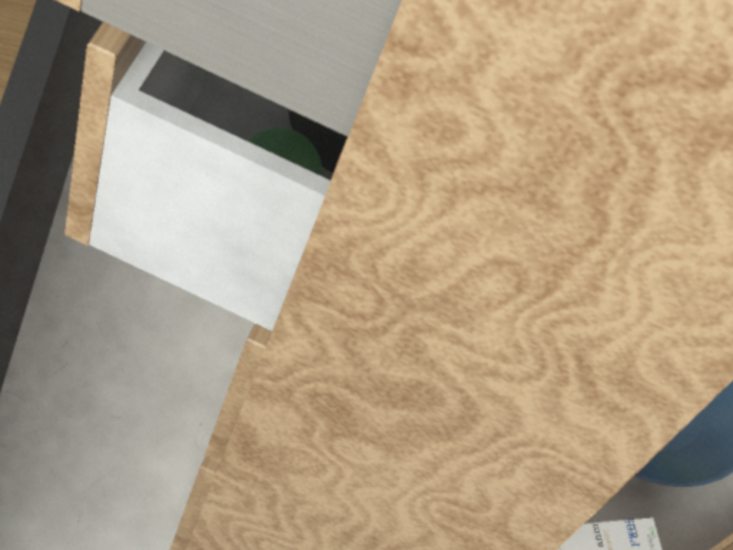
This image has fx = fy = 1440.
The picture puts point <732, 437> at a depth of 1097 millimetres.
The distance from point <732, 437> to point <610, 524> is 226 millimetres.
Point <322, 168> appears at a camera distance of 734 millimetres.
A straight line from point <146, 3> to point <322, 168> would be 216 millimetres long.
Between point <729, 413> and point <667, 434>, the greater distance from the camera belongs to point <729, 413>.
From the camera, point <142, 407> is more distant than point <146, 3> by 480 millimetres.
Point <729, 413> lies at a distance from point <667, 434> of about 546 millimetres.
